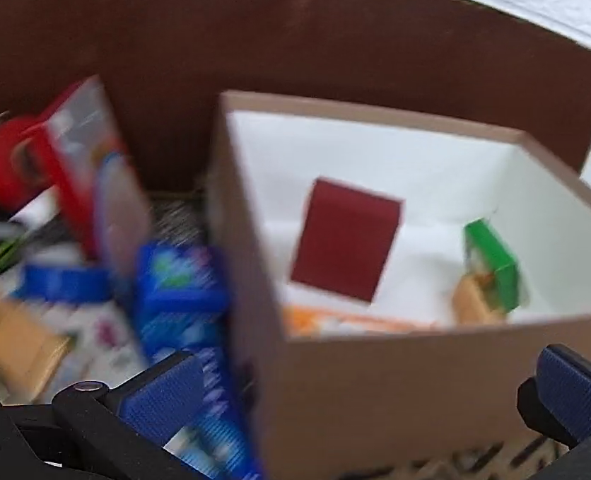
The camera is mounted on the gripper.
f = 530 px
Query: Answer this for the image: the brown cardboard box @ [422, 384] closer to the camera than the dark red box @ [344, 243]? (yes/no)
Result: yes
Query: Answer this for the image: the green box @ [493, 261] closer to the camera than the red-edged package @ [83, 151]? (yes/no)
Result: no
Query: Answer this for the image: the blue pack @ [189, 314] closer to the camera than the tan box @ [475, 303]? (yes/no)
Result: yes
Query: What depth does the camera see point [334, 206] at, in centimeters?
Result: It's 37.4 cm away.
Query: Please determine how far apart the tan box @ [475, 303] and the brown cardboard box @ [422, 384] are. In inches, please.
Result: That's roughly 7.0 in.
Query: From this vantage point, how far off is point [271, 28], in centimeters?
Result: About 42.1 cm from the camera.
